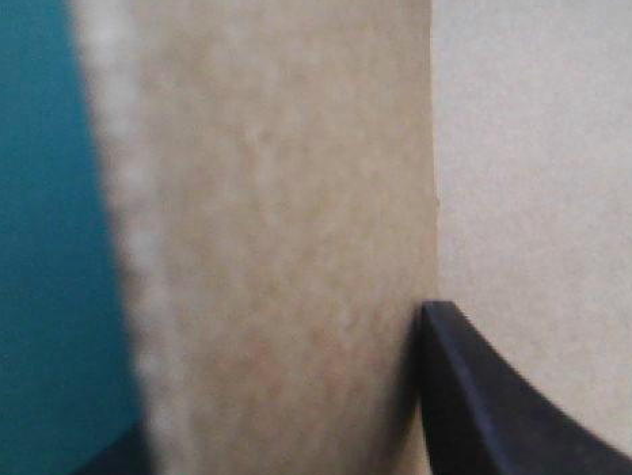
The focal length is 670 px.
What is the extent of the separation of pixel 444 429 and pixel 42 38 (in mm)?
182

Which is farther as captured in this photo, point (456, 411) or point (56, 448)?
point (56, 448)

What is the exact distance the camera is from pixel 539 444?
7.5 cm

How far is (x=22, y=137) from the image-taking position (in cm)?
21.9

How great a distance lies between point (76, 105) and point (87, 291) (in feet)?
0.197

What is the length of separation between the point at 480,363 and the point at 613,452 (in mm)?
23

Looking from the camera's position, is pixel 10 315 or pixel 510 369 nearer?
pixel 510 369

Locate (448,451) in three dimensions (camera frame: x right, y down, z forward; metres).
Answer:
(0.019, 0.031, 0.100)

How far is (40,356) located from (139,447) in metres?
0.160

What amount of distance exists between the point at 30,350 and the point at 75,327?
0.016 meters

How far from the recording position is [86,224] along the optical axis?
0.221m

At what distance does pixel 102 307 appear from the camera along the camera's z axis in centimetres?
22.3

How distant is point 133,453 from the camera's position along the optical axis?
78mm

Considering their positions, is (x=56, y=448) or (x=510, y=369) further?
(x=56, y=448)

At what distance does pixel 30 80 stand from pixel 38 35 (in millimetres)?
15

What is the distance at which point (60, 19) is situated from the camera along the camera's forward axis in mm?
215

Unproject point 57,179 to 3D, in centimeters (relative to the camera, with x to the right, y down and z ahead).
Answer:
(-8.3, -1.9, 22.0)

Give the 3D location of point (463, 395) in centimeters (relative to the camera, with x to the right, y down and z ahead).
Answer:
(1.9, 2.0, 8.8)

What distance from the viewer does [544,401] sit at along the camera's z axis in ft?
0.282

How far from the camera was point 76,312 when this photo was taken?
0.732 ft

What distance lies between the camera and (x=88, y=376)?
0.737 feet
